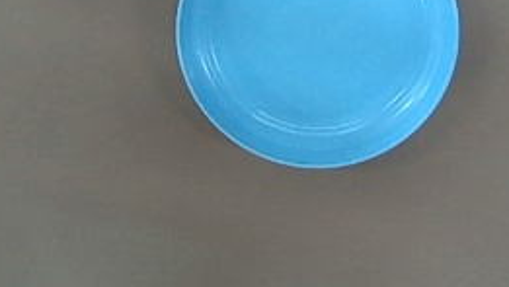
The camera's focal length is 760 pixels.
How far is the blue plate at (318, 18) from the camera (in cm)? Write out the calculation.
True size ≈ 19.5 cm
Edge pixels: (176, 31), (457, 31)
Size in pixels = 457 - 176 = 281 px
Distance from the camera = focal length * true size / size in pixels = 760 * 19.5 / 281 = 52.7 cm
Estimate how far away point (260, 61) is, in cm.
55.2
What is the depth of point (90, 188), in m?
0.594
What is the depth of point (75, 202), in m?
0.597
